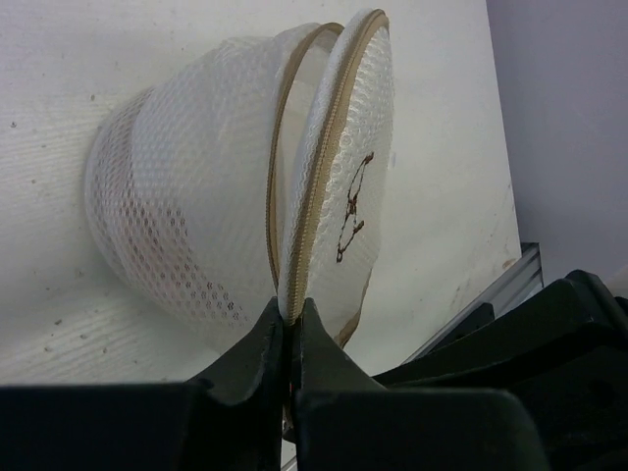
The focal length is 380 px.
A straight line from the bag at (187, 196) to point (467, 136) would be 444 mm long.
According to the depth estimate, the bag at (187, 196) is 170 mm from the camera.
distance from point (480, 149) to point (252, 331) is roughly 519 mm
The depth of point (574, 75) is 541 mm.
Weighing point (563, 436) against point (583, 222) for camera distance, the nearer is point (563, 436).
